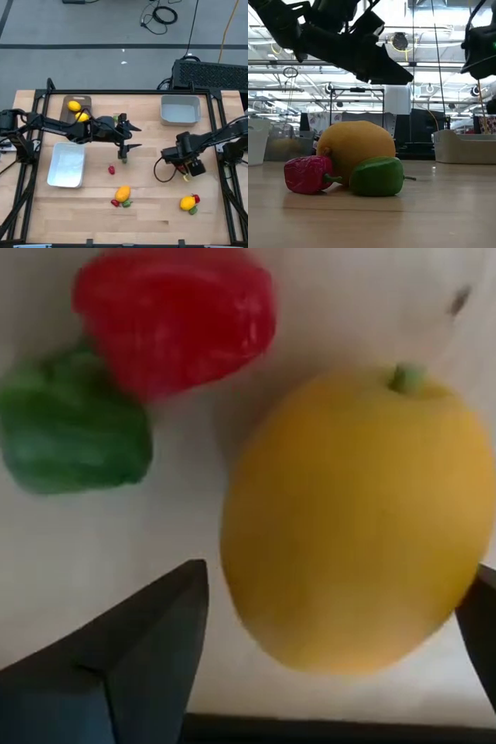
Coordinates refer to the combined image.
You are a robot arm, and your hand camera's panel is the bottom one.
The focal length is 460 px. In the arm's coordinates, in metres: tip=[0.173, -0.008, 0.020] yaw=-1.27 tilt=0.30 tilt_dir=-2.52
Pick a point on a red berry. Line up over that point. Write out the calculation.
Red berry: at (175, 316)
Where the gripper would land: (331, 581)
Error right in the image ≈ -0.030 m
Error up in the image ≈ 0.058 m
Image right, in the arm's axes = (cos(yaw), sin(yaw)) = (cos(-1.27), sin(-1.27)) = (0.296, -0.955)
Image up, in the arm's axes = (-sin(yaw), cos(yaw)) = (0.955, 0.296)
Move = error right × image right + error up × image up = -0.030 × (0.296, -0.955) + 0.058 × (0.955, 0.296) = (0.047, 0.046) m
Target = tip + move = (0.173, -0.008) + (0.047, 0.046) = (0.220, 0.038) m
Distance to move = √(0.047² + 0.046²) = 0.066 m
Already lined up (within 0.02 m)? 0.066 ≥ 0.02, so no
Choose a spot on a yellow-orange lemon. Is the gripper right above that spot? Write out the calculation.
Yellow-orange lemon: at (358, 514)
Where the gripper would land: (331, 581)
Error right in the image ≈ -0.001 m
Error up in the image ≈ 0.034 m
Image right, in the arm's axes = (cos(yaw), sin(yaw)) = (cos(-1.27), sin(-1.27)) = (0.296, -0.955)
Image up, in the arm's axes = (-sin(yaw), cos(yaw)) = (0.955, 0.296)
Move = error right × image right + error up × image up = -0.001 × (0.296, -0.955) + 0.034 × (0.955, 0.296) = (0.032, 0.011) m
Target = tip + move = (0.173, -0.008) + (0.032, 0.011) = (0.205, 0.003) m
Distance to move = √(0.032² + 0.011²) = 0.034 m
Lined up (within 0.02 m)? 0.034 ≥ 0.02, so no
